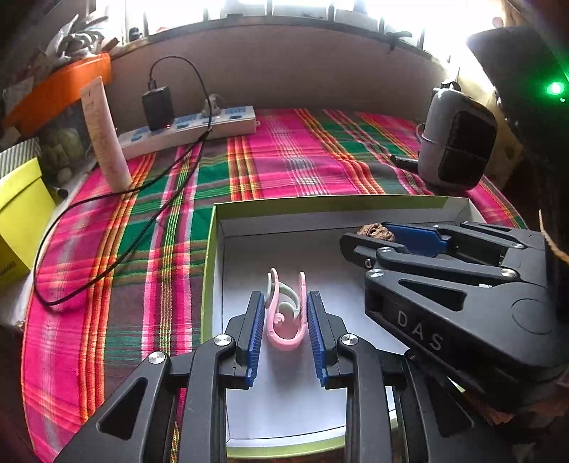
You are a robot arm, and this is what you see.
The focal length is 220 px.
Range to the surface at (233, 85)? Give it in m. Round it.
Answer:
About 0.38 meters
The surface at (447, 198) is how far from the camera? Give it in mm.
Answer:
About 160 millimeters
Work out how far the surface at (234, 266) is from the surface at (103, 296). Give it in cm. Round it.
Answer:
About 12 centimeters
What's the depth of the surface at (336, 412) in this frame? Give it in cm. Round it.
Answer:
About 9 centimeters
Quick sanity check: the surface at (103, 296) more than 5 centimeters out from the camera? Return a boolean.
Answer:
True
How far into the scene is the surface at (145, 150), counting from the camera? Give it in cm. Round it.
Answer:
About 27 centimeters
